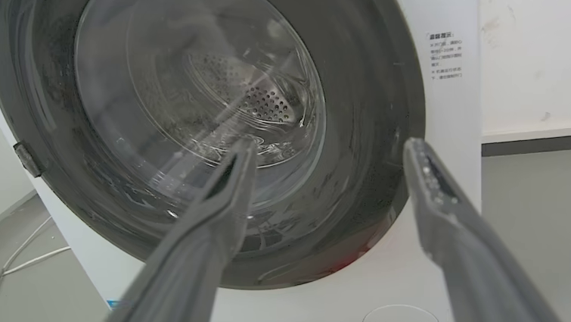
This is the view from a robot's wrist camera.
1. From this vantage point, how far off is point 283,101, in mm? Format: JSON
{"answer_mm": 468}
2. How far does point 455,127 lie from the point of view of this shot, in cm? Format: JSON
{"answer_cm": 35.5}
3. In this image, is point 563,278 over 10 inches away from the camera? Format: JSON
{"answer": true}
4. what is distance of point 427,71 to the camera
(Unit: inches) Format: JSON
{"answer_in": 13.0}
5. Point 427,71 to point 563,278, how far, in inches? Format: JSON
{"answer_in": 21.7}
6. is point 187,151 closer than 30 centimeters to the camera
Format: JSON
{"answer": false}
